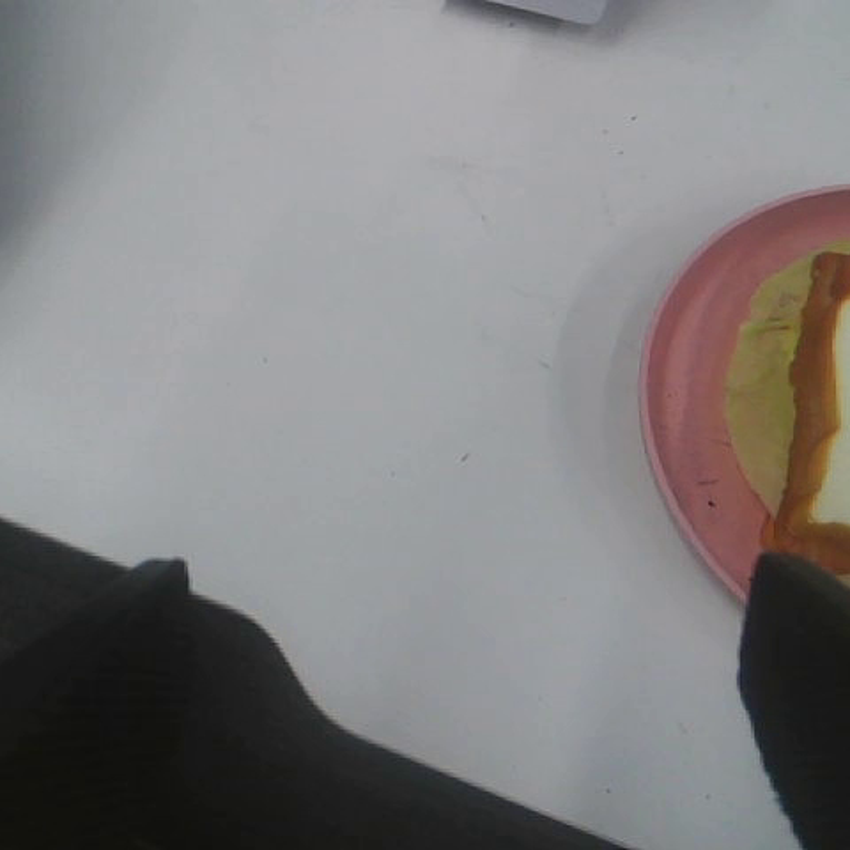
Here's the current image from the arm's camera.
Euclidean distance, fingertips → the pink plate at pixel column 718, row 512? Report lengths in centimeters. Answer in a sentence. The separation between the fingertips and the pink plate at pixel column 718, row 512 measures 25 centimeters.
